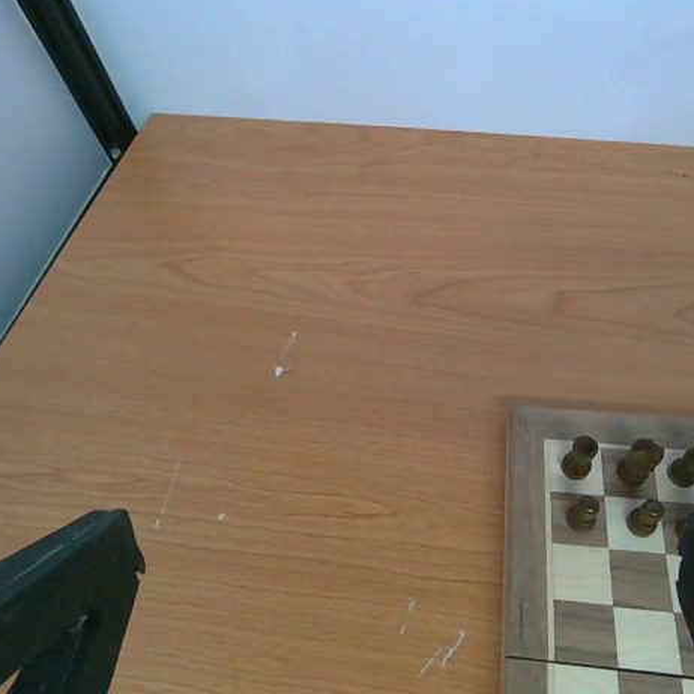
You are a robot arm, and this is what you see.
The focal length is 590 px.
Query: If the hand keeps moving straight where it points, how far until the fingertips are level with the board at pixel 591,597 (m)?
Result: Along the tool axis, the board at pixel 591,597 sits beyond the tool tip by 0.149 m.
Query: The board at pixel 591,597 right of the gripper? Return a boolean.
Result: true
